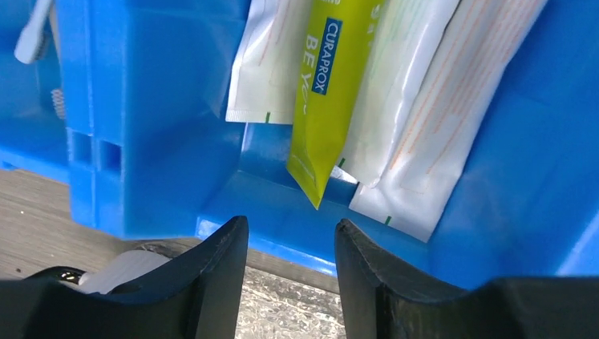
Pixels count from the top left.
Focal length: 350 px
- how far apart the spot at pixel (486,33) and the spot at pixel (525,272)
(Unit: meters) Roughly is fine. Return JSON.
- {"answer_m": 0.10}
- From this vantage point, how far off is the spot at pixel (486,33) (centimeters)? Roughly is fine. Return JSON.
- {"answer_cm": 15}
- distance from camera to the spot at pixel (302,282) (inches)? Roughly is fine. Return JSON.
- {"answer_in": 10}
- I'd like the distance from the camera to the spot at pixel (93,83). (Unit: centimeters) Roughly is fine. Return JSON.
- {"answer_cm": 10}
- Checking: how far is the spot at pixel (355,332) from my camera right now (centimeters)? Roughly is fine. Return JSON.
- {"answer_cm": 9}
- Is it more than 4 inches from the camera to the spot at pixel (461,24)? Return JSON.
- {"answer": true}
